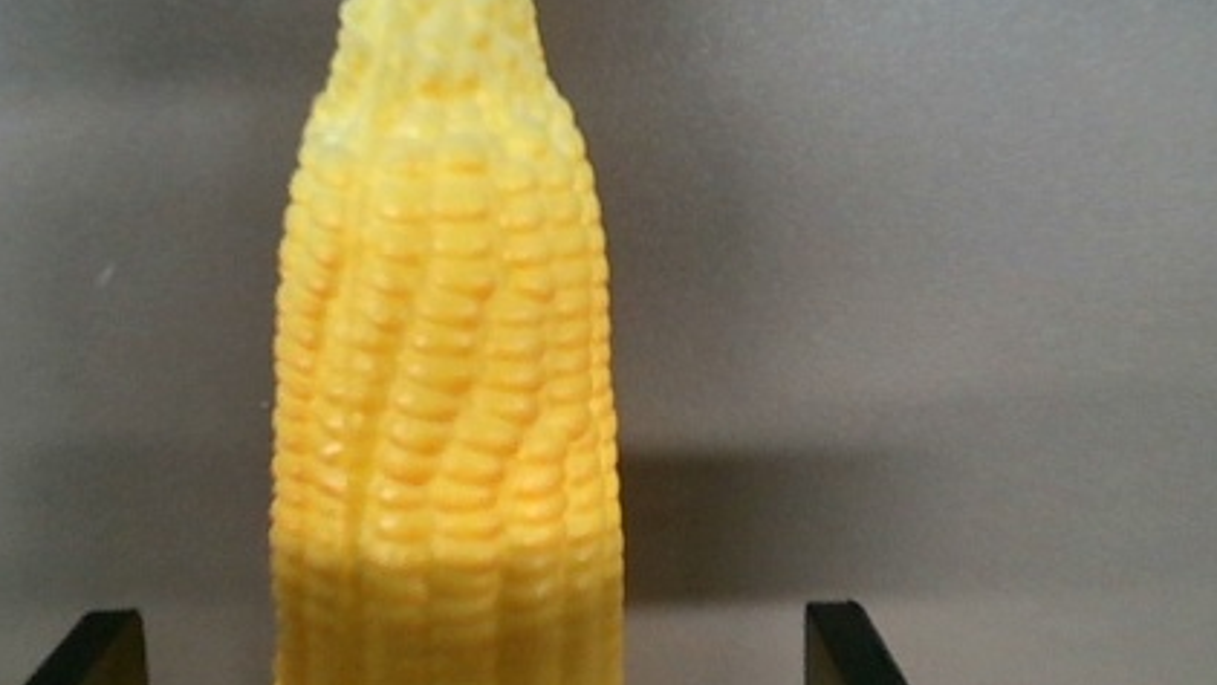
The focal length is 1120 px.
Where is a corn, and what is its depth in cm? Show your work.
Position in the image: (446, 533)
Edge pixels: (278, 374), (608, 374)
Size in pixels = 608 - 278 = 330 px
Physical size: about 4.0 cm
Depth = focal length * physical size / size in pixels = 1120 * 4.0 / 330 = 13.6 cm
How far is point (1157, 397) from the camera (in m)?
0.17
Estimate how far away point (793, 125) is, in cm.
15.7
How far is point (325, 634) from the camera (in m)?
0.13
